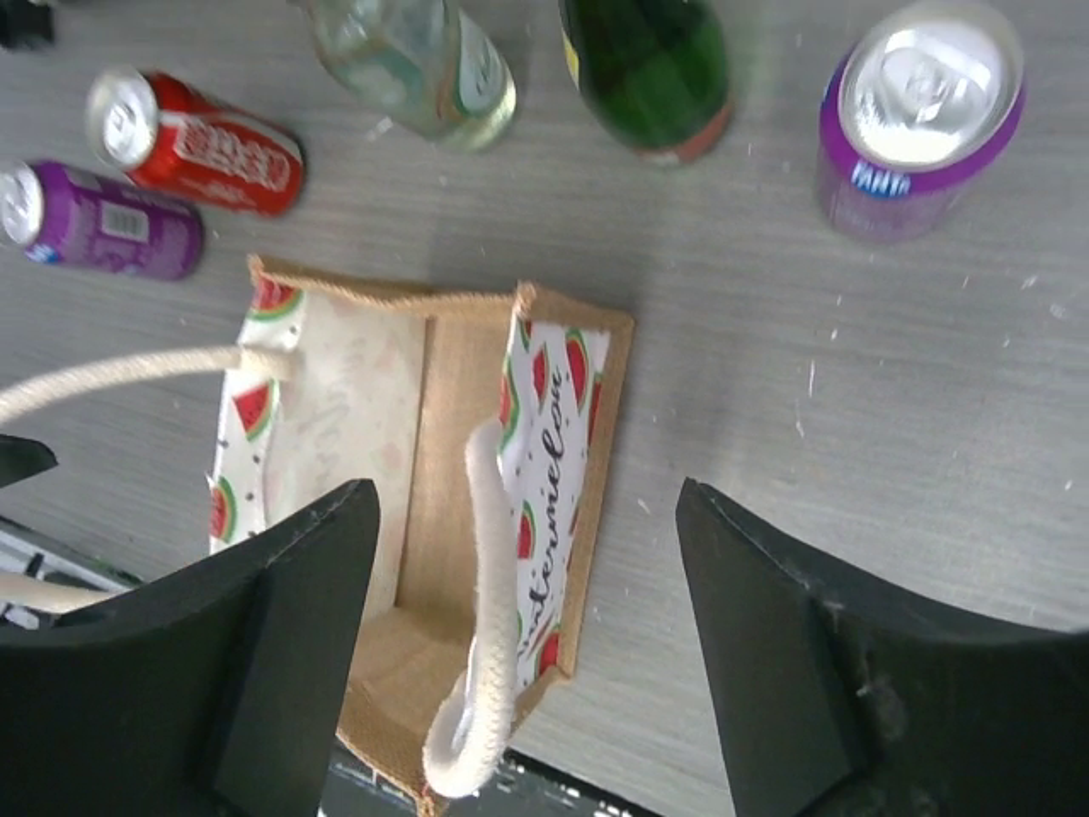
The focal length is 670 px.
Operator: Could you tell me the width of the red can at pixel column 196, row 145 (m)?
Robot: ~0.062 m
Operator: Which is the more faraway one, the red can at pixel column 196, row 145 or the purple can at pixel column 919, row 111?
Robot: The red can
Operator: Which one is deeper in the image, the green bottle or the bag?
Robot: The bag
